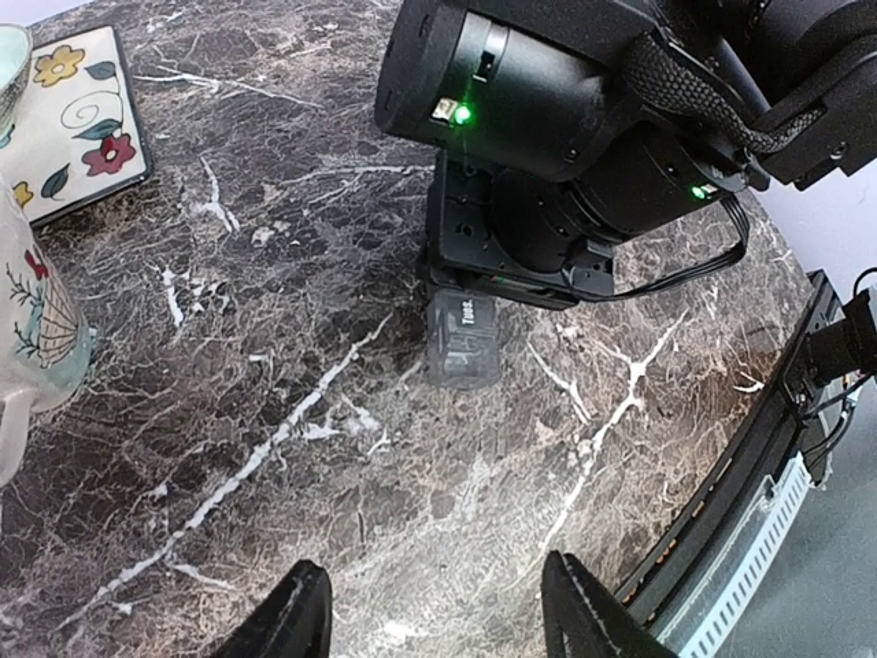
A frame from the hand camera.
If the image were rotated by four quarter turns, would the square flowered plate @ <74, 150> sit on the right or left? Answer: Left
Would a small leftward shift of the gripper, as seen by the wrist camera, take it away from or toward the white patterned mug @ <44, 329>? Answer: Toward
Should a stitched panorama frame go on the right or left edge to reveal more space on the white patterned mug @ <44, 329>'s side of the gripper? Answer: Left
